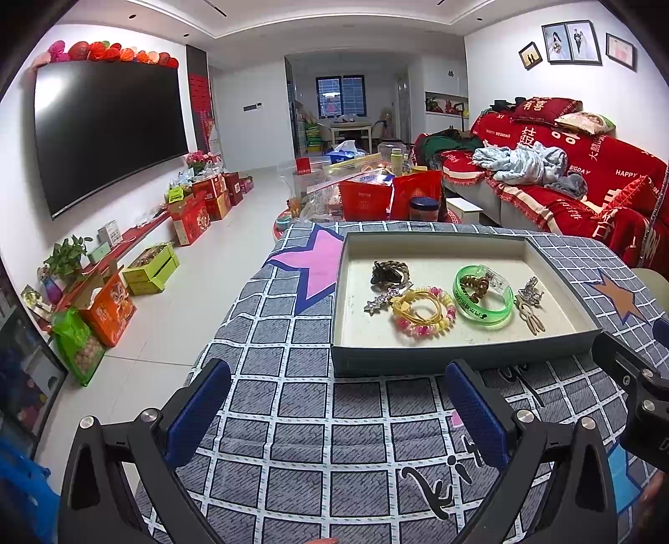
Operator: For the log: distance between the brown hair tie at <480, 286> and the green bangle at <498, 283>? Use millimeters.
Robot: My estimate is 33 millimetres.
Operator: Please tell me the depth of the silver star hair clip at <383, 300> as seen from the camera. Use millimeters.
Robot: Its depth is about 275 millimetres.
